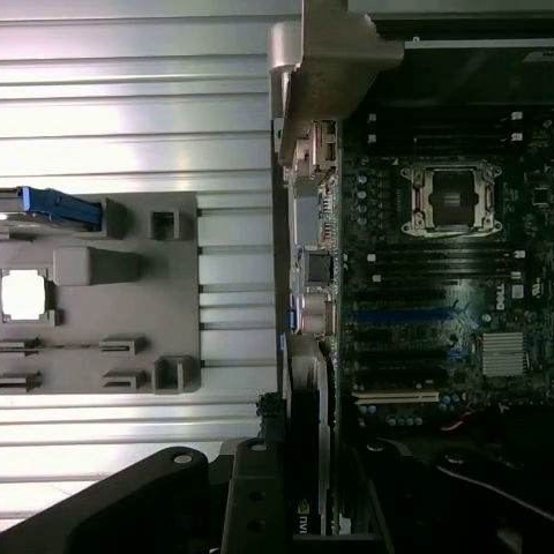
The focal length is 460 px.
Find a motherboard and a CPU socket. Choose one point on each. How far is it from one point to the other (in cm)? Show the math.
Motherboard: at (462, 222), depth: about 45.6 cm
CPU socket: at (451, 191), depth: about 45.4 cm
Offset across the image: about 3.3 cm
Depth offset = 45.6 - 45.4 = 0.2 cm
Straight-line distance = sqrt(offset across the image^2 + depth offset^2) = sqrt(3.3^2 + 0.2^2) = 3.3 cm
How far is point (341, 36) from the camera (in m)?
0.104
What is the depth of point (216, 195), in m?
0.475
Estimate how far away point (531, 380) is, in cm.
46.6
